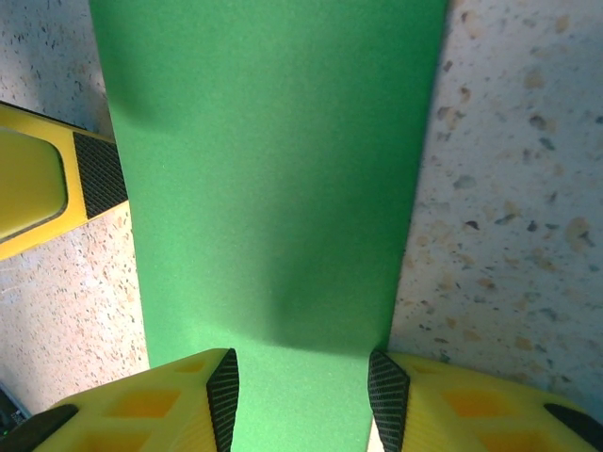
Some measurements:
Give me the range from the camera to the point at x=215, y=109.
Roughly 9.7 cm.
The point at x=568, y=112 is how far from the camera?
Roughly 5.7 cm.
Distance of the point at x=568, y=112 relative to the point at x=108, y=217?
Roughly 15.8 cm.
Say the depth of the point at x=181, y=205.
Roughly 11.8 cm.
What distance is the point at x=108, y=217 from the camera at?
Roughly 15.4 cm.
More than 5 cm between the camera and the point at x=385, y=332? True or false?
True.
